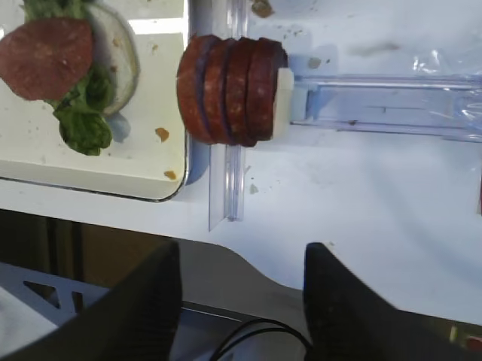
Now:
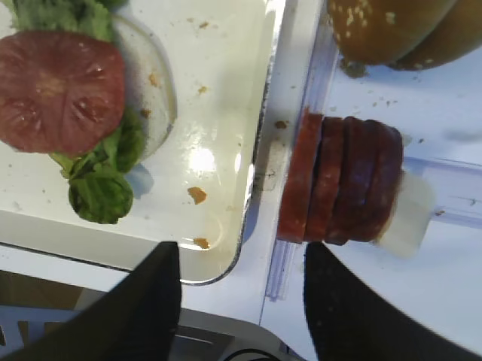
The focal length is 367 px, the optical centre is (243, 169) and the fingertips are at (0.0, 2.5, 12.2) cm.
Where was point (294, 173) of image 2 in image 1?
[182, 73]
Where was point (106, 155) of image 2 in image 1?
[78, 93]
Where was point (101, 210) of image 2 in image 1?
[83, 140]
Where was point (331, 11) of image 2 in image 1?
out of view
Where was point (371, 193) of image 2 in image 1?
[249, 87]
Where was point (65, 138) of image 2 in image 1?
[54, 87]
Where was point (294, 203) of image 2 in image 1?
[185, 96]
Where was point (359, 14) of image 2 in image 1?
out of view
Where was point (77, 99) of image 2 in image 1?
[60, 59]
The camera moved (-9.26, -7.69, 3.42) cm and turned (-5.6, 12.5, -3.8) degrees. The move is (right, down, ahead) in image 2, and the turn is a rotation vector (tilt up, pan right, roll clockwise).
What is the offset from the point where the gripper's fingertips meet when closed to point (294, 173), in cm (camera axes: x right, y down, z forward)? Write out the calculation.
Same point in image 1: (182, 73)
Lens distortion: small
With the camera's turn undone = (182, 73) rotated by (5.6, -12.5, 3.8) degrees = (100, 19)
Shift in x = 100 - 294 = -194 px
Pixels from centre = 100 - 243 = -143 px
Depth = (focal length * move right - pixels from centre * move ahead) / shift = (367 * (-9.26) - (-143) * 3.42) / (-194) = (-3398.42 - (-489.06)) / (-194) = -2909.36 / (-194) = 15.0 cm
Right of the camera = (x - centre x) * depth / focal length = (294 - 243) * 15.0 / 367 = 2.1 cm
Down from the camera = (y - centre y) * depth / focal length = (173 - 169) * 15.0 / 367 = 0.2 cm
Offset = (right, down, depth) - fingertips = (2.1, 0.2, 15.0) - (0.0, 2.5, 12.2) = (2.1, -2.3, 2.8) cm
Between the fingers? no
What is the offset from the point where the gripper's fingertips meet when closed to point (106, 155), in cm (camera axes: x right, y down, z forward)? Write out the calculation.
Same point in image 1: (78, 93)
Lens distortion: small
With the camera's turn undone = (78, 93) rotated by (5.6, -12.5, 3.8) degrees = (-30, 25)
Shift in x = -30 - 106 = -136 px
Pixels from centre = -30 - 243 = -273 px
Depth = (focal length * move right - pixels from centre * move ahead) / shift = (367 * (-9.26) - (-273) * 3.42) / (-136) = (-3398.42 - (-933.66)) / (-136) = -2464.76 / (-136) = 18.1 cm
Right of the camera = (x - centre x) * depth / focal length = (106 - 243) * 18.1 / 367 = -6.8 cm
Down from the camera = (y - centre y) * depth / focal length = (155 - 169) * 18.1 / 367 = -0.7 cm
Offset = (right, down, depth) - fingertips = (-6.8, -0.7, 18.1) - (0.0, 2.5, 12.2) = (-6.8, -3.2, 5.9) cm
Between the fingers? no
